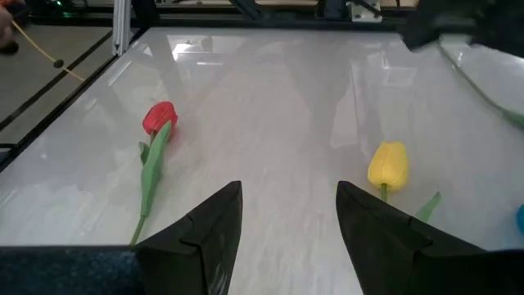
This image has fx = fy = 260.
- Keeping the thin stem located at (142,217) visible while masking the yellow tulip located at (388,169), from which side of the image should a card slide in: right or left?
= right
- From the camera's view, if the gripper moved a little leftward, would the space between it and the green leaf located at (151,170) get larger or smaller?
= smaller
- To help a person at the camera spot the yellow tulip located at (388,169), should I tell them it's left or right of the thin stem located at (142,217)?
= right
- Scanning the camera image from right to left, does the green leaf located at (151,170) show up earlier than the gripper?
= no
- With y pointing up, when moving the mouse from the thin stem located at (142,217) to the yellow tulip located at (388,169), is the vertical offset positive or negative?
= positive
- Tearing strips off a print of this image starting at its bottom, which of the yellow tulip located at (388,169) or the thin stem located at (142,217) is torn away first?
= the thin stem
